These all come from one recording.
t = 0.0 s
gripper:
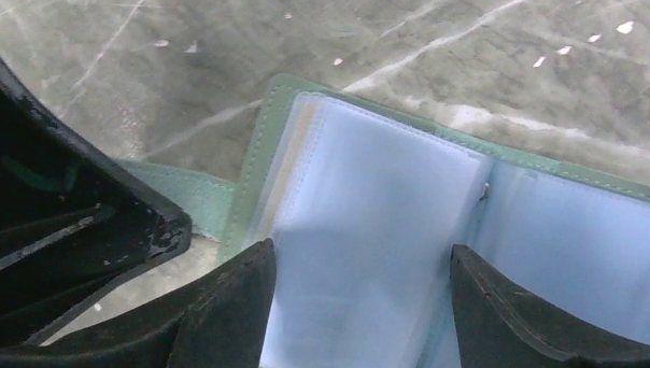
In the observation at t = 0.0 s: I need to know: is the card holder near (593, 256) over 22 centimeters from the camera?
No
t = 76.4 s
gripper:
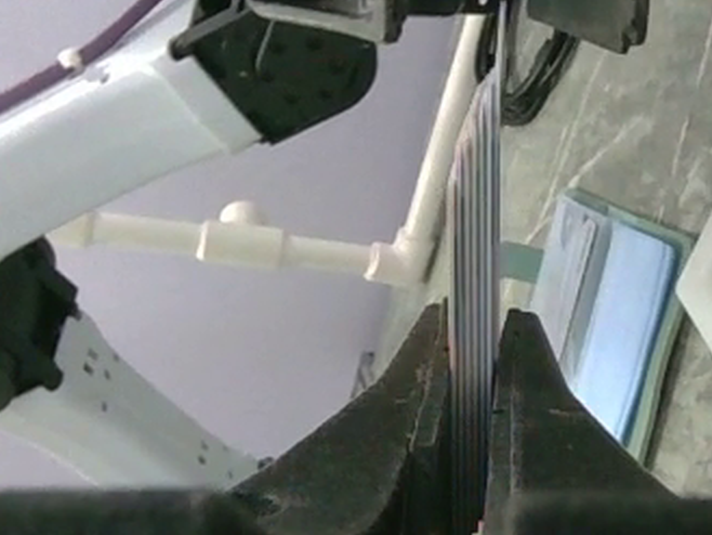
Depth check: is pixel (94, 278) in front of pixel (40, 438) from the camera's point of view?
No
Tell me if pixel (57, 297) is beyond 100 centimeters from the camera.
No
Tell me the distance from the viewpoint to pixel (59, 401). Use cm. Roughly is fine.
53 centimeters
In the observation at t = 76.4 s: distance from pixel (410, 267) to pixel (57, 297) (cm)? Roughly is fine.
33 centimeters
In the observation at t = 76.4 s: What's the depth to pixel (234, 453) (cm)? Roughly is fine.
64 centimeters
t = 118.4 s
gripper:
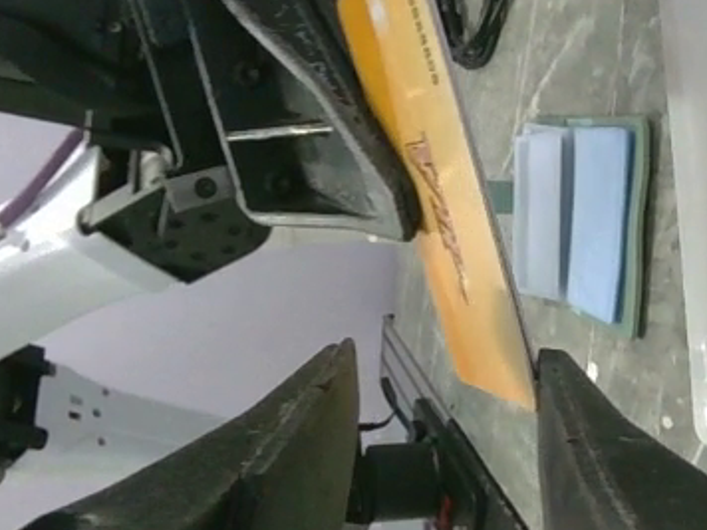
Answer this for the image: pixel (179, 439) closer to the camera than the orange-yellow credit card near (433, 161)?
No
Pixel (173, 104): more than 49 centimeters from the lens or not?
No
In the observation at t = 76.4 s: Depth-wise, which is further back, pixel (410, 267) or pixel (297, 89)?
Pixel (410, 267)
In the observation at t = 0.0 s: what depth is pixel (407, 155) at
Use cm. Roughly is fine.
15 centimeters
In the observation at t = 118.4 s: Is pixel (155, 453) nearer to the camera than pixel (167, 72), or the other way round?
Pixel (167, 72)
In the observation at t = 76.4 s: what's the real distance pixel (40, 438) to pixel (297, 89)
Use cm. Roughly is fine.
27 centimeters
